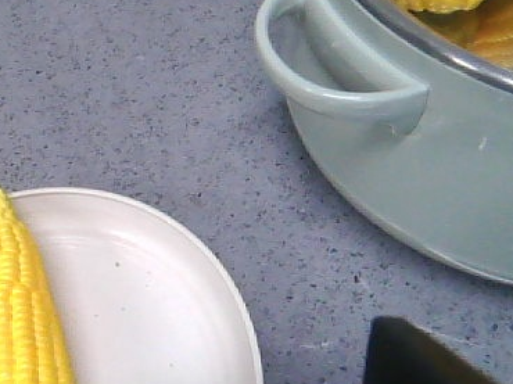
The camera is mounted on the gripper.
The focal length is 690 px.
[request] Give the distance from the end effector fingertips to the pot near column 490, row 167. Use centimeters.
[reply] 16.9
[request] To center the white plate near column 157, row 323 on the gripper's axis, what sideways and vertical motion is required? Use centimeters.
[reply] 0.6 left and 9.9 down
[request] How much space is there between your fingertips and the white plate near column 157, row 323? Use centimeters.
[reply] 19.6
